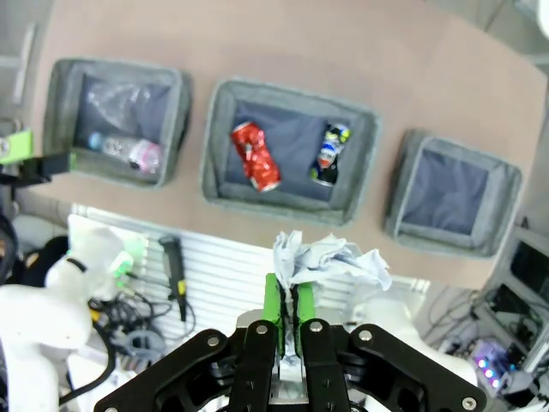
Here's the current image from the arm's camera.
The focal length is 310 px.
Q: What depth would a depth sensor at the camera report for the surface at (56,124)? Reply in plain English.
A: Looks like 20.8in.
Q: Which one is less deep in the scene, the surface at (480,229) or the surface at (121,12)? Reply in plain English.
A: The surface at (121,12) is closest.
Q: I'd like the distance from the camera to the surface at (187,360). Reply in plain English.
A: The surface at (187,360) sits about 3.6in away.
